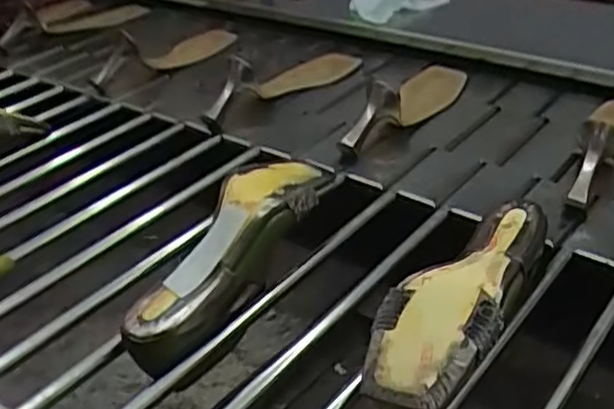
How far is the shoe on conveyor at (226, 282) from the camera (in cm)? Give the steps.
Edge pixels: (297, 161), (142, 371)
Actual size: about 22.0 cm
Size in pixels = sqrt((297 - 142)^2 + (371 - 161)^2) = 261 px
Focal length: about 700 px
Distance from the camera = focal length * actual size / size in pixels = 700 * 22.0 / 261 = 59.0 cm
